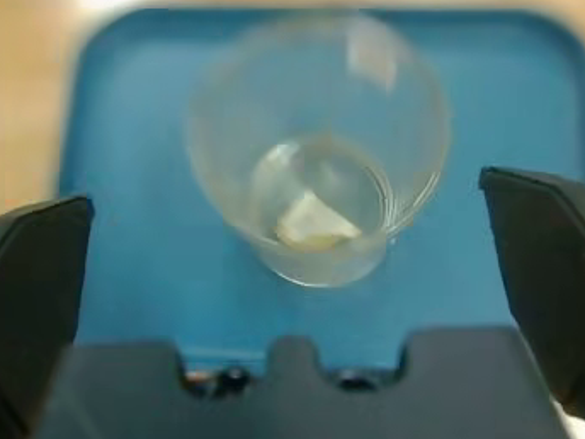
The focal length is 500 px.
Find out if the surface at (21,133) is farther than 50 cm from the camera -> no
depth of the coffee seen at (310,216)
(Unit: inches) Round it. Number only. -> 9
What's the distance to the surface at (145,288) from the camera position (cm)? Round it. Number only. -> 22
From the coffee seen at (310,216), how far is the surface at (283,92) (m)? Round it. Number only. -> 0.06
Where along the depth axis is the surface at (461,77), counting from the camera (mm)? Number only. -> 233
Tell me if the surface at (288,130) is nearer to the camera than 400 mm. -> yes
